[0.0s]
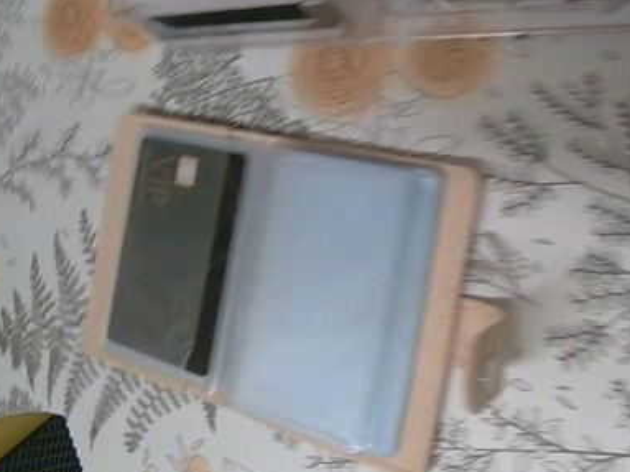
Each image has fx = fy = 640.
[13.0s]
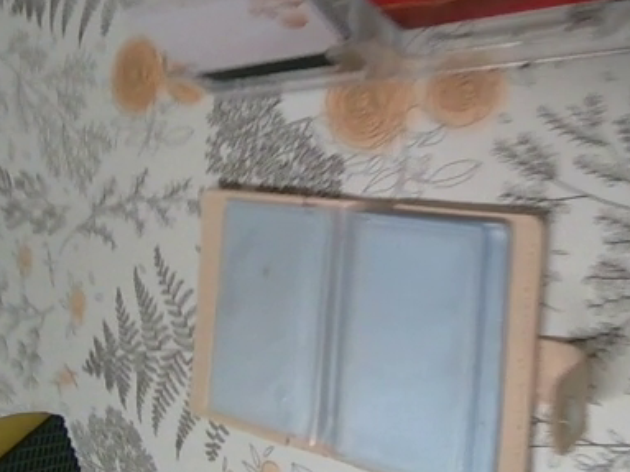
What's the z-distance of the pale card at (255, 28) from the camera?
0.244 meters.
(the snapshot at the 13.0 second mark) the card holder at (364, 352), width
0.102 meters.
